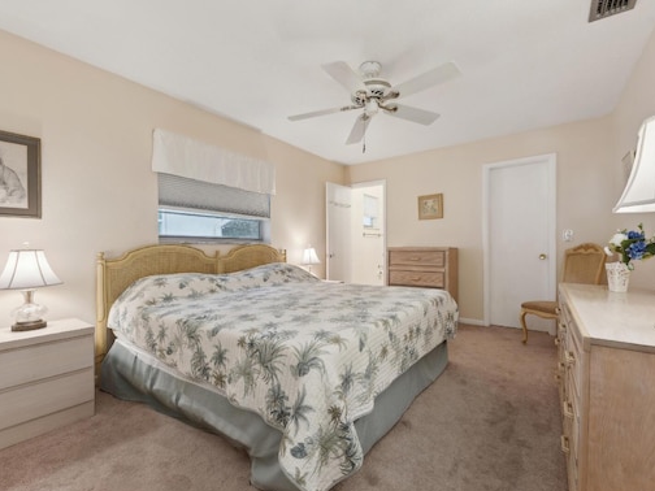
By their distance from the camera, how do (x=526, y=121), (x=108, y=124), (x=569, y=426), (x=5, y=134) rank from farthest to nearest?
(x=526, y=121), (x=108, y=124), (x=5, y=134), (x=569, y=426)

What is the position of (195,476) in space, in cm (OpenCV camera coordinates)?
(-64, 113, 151)

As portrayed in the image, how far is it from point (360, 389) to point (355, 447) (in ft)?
0.82

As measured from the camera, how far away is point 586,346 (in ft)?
3.13

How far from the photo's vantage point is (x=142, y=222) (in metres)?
2.91

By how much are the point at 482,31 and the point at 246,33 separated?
1.60 metres

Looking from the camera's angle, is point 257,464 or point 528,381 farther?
point 528,381

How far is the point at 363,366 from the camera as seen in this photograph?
1545mm

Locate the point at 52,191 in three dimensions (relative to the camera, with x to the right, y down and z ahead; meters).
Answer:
(-2.05, -0.40, 2.38)

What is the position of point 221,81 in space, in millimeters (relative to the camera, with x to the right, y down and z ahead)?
(-929, -1440, 2832)

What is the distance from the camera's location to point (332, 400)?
51.1 inches

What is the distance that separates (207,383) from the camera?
1.74 metres

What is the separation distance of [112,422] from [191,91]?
278 cm

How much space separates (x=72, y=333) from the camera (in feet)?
6.53

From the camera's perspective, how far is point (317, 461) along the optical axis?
1.22m

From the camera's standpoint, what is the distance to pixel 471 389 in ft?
7.83

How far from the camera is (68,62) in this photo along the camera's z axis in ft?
8.22

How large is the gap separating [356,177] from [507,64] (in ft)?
10.1

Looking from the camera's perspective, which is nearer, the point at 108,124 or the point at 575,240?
the point at 108,124

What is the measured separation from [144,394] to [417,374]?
197cm

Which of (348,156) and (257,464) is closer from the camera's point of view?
(257,464)

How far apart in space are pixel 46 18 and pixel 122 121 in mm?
797

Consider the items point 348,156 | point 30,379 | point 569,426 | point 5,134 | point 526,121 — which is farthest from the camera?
point 348,156
